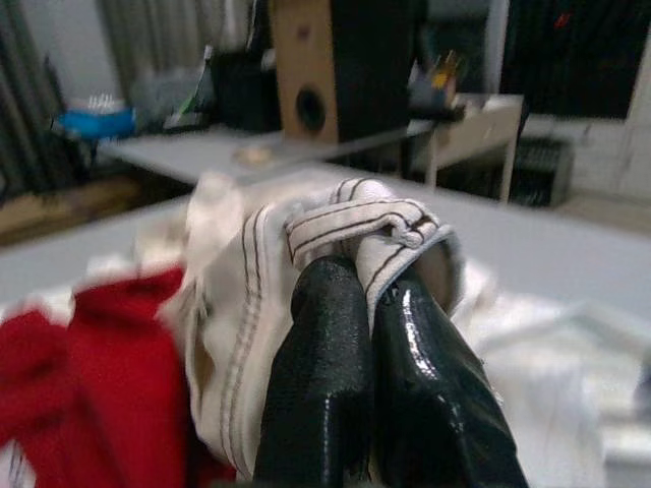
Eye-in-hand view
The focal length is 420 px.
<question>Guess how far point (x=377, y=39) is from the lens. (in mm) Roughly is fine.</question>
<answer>919 millimeters</answer>
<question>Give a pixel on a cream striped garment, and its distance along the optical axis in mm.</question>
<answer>(x=356, y=218), 90 millimeters</answer>
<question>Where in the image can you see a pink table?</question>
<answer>This image doesn't seem to have a pink table in it.</answer>
